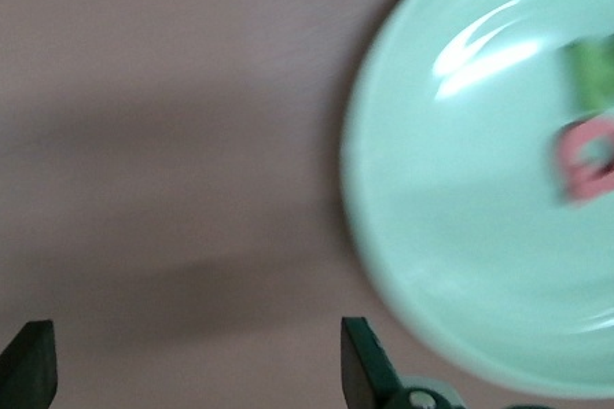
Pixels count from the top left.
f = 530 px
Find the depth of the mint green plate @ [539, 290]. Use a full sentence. Along the camera's viewing axis, the mint green plate @ [539, 290] is 22.9 cm out.
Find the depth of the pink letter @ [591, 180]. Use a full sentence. Along the camera's viewing axis, the pink letter @ [591, 180] is 22.4 cm out.
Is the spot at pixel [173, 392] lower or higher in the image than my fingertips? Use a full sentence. The spot at pixel [173, 392] is lower in the image.
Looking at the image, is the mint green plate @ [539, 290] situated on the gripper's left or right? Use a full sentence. To line up with the mint green plate @ [539, 290], the gripper must shift right.
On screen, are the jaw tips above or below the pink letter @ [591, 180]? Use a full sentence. In the image, the jaw tips are below the pink letter @ [591, 180].
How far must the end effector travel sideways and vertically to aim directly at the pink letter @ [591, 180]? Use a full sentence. The planar move that aligns the end effector with the pink letter @ [591, 180] is 16.4 cm to the right and 3.4 cm up.
